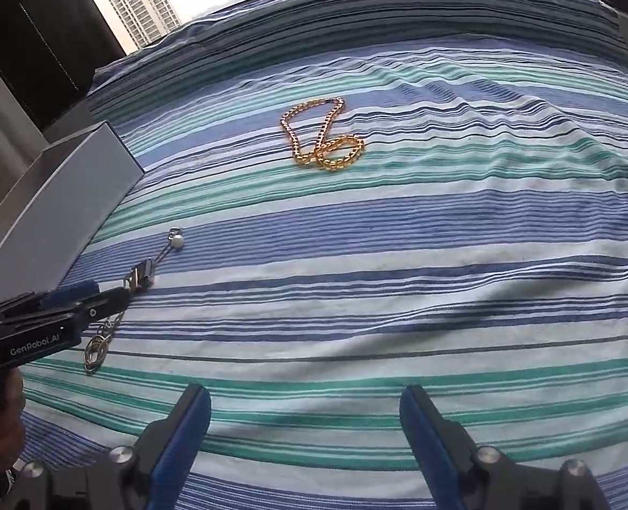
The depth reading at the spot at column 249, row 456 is 0.154 m.
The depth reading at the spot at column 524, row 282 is 0.170 m.
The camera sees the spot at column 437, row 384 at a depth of 0.153 m.
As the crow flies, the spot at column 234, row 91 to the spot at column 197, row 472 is 0.540 m.
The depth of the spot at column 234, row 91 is 0.502 m.
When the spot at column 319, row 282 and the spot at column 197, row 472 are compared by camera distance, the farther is the spot at column 319, row 282.
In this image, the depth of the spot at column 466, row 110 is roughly 0.295 m.
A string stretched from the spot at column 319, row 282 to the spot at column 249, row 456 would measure 0.116 m.
